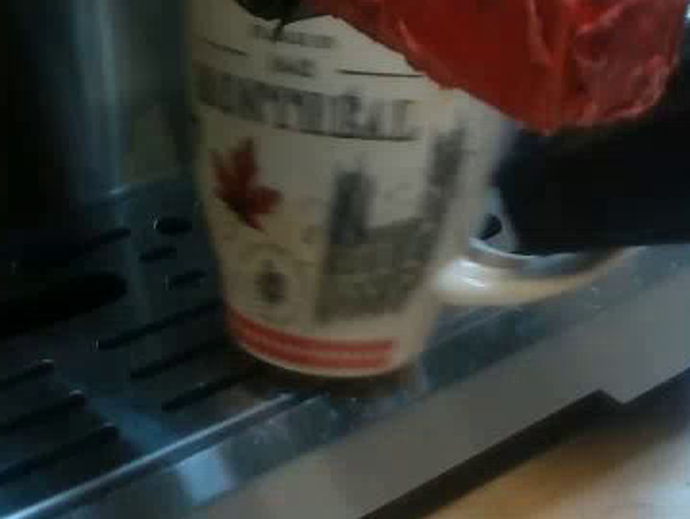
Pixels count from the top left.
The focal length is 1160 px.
the spot at pixel (589, 414) z-depth:
37 cm.
camera proximity the spot at pixel (423, 227) vs the spot at pixel (600, 56):
The spot at pixel (600, 56).
depth reading for the spot at pixel (625, 160):
23 cm.
Euclidean distance the spot at pixel (220, 458) to the spot at pixel (423, 227):
7 cm.
